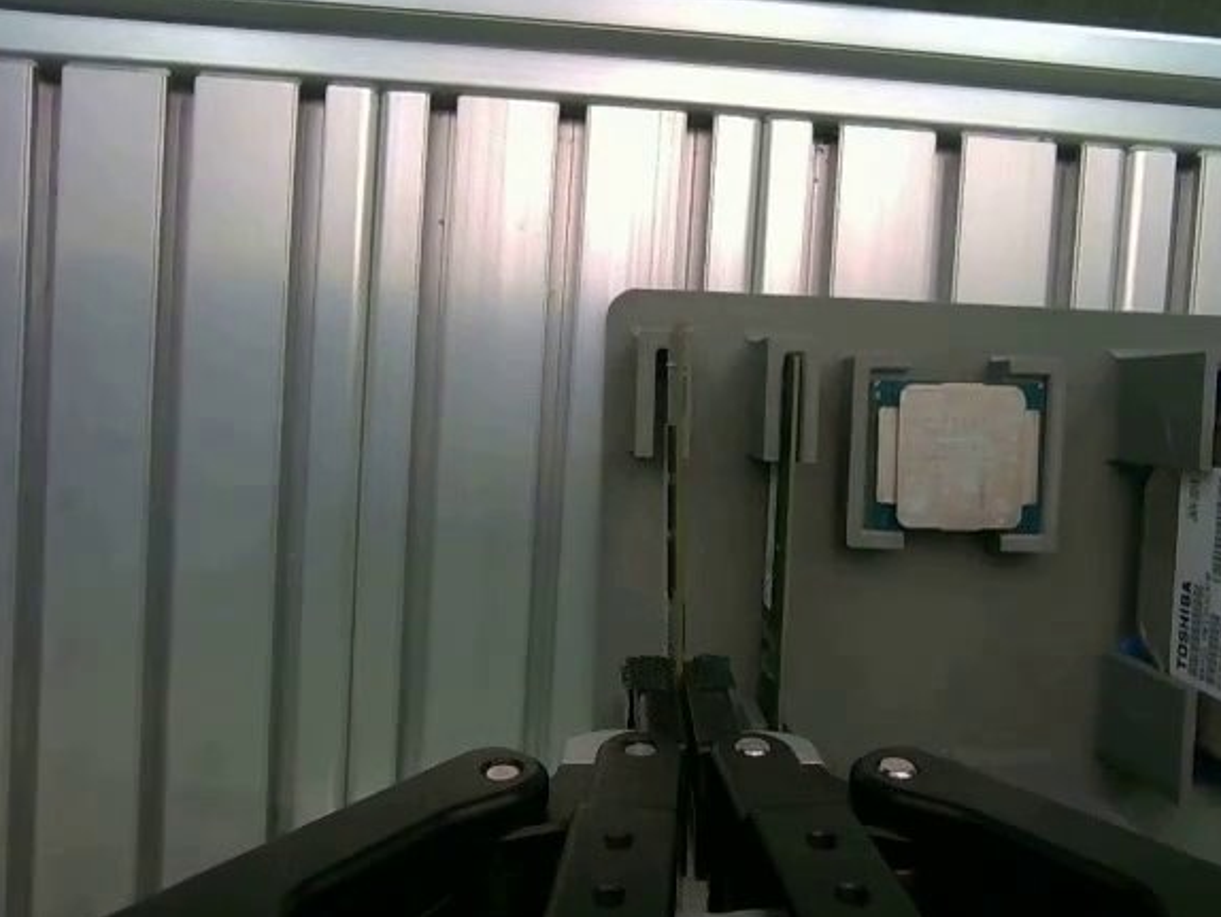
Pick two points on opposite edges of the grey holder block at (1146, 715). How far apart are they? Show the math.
Actual size: about 3.4 cm
Opposite edges: (1143, 782), (1149, 667)
Size in pixels = sqrt((1149 - 1143)^2 + (782 - 667)^2) = 115 px
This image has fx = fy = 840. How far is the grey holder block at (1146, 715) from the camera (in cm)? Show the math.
Depth = focal length * actual size / size in pixels = 840 * 3.4 / 115 = 24.8 cm
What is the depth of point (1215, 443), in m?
0.228
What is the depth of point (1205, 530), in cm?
23.0
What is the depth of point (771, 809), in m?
0.092
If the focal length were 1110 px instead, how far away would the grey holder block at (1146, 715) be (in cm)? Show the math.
Depth = focal length * actual size / size in pixels = 1110 * 3.4 / 115 = 32.8 cm
